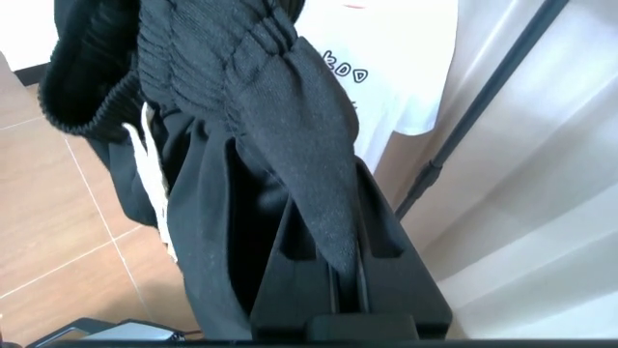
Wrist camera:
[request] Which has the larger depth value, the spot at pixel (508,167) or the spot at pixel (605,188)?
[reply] spot at pixel (508,167)
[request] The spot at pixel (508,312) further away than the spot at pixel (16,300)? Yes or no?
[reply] no
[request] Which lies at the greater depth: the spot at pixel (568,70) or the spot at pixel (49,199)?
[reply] spot at pixel (49,199)
